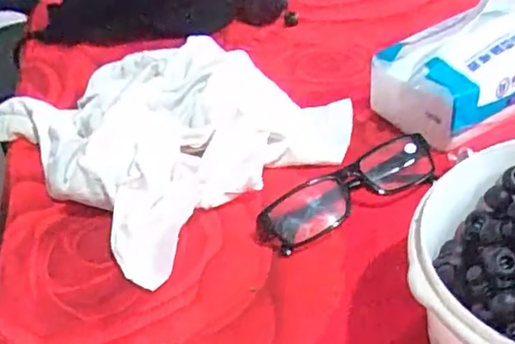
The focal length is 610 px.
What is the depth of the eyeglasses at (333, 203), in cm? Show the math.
Edges: (259, 239), (430, 151)
Physical span ≈ 13.3 cm
Span in the image = √((430 - 259)² + (239 - 151)²) = 192 px
Distance from the camera = focal length × physical span / span in the image = 610 × 13.3 / 192 = 42.3 cm
